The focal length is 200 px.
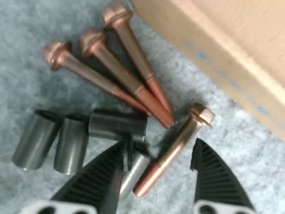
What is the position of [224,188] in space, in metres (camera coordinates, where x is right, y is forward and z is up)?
(0.032, 0.086, -0.034)

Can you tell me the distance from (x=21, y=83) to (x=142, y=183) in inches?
3.99

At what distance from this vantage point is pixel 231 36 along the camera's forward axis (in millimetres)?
129

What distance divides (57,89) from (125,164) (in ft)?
0.220

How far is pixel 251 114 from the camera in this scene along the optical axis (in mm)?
135

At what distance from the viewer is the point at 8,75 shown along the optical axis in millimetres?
129

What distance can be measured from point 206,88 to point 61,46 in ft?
0.307

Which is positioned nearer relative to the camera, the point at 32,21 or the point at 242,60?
the point at 242,60

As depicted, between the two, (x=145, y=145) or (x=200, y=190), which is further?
(x=145, y=145)

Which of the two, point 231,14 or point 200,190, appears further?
point 231,14

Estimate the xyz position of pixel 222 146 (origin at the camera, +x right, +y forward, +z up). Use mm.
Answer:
(51, 138, -26)

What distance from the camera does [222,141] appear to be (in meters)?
0.137

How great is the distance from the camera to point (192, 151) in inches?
4.49

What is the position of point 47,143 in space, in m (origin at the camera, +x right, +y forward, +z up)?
(-0.061, 0.122, -0.022)

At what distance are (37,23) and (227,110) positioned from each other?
0.135 meters

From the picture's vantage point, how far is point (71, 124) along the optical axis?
0.395 ft

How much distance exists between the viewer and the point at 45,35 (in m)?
0.128

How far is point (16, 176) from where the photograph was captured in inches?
5.36

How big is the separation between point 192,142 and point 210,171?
0.042 metres

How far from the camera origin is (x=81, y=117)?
13.0 centimetres

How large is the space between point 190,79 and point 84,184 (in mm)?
89
